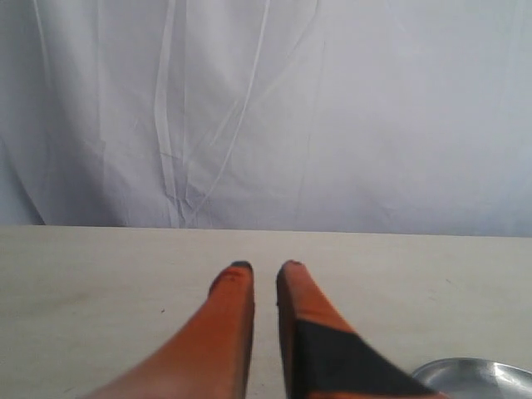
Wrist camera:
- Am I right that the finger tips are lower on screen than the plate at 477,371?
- no
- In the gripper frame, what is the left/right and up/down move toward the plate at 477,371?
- right: 0.18 meters, down: 0.20 meters
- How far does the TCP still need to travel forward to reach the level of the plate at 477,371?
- roughly 0.17 meters
